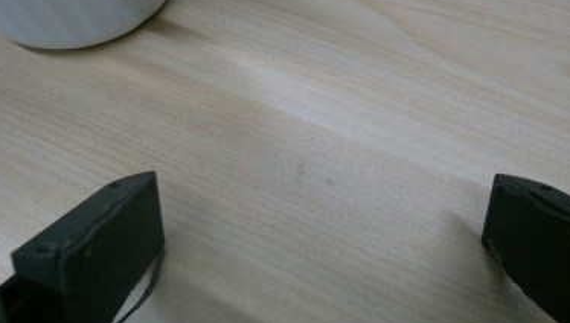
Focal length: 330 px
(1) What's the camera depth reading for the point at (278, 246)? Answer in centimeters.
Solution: About 9.9cm.
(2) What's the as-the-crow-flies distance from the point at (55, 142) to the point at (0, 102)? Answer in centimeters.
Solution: About 3.1cm, straight-line.
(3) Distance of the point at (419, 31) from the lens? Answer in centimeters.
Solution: Depth: 13.7cm.
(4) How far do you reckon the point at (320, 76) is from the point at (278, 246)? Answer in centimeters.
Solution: I get 6.6cm.
